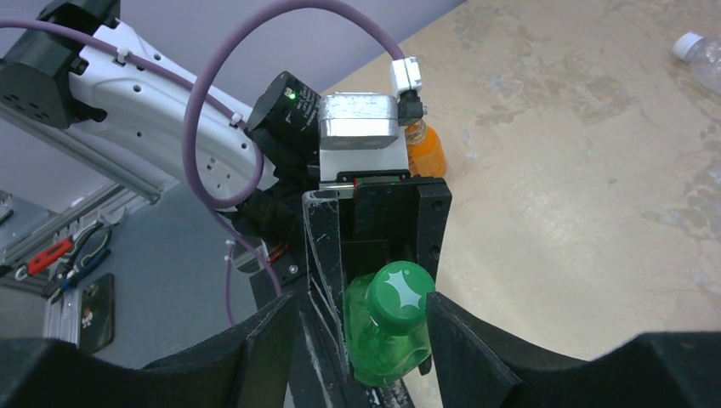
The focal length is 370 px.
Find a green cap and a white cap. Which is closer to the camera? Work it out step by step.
Green cap: pixel (401, 285), depth ≈ 16.6 cm
White cap: pixel (689, 38), depth ≈ 49.3 cm
Comparison: 16.6 < 49.3
Closer to the camera: green cap
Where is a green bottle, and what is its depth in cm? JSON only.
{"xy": [383, 305], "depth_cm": 16.2}
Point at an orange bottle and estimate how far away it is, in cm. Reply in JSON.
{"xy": [427, 156], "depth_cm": 52.4}
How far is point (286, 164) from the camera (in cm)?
31.6
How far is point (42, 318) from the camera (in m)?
0.763
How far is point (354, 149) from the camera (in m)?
0.234
